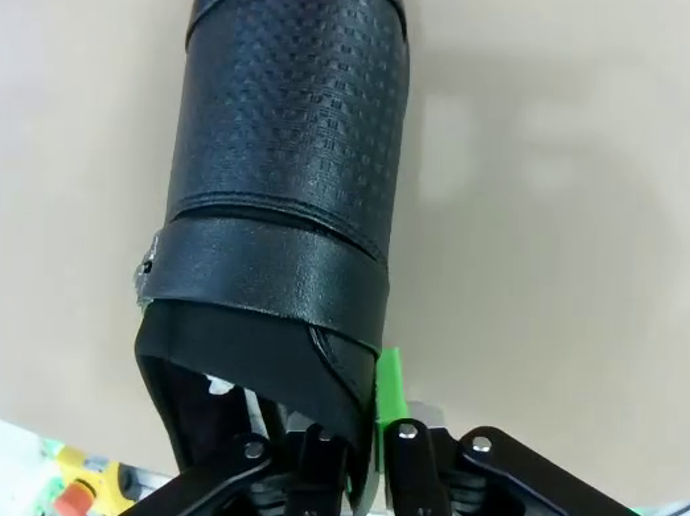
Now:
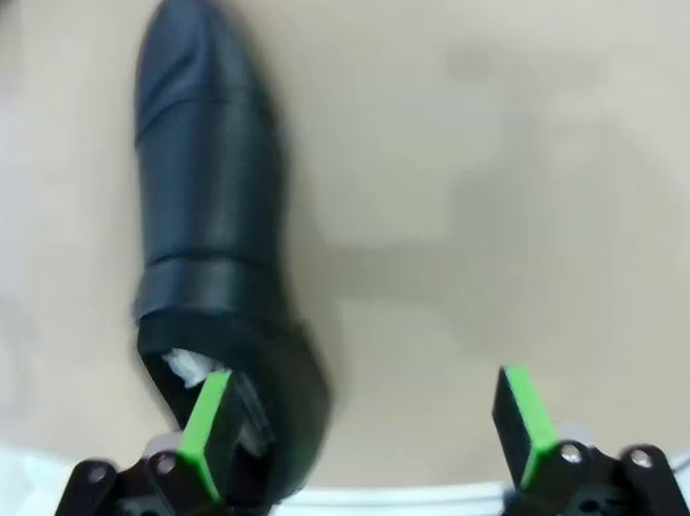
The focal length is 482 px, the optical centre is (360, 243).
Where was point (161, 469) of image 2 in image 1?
on the gripper
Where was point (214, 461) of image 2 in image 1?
on the gripper
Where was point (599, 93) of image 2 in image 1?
out of view
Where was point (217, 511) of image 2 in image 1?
on the gripper
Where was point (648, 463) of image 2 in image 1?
on the gripper
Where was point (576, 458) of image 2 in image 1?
on the gripper
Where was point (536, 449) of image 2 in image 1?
on the gripper
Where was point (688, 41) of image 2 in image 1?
out of view
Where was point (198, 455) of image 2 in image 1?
on the gripper
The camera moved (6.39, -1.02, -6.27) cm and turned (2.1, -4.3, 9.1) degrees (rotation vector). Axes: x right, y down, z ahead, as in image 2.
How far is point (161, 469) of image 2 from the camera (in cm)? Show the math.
Match in image 1: it moves with the camera, so can't triangulate
Depth: about 8.8 cm
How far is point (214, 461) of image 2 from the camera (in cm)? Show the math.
Match in image 1: it moves with the camera, so can't triangulate
Depth: about 10.3 cm
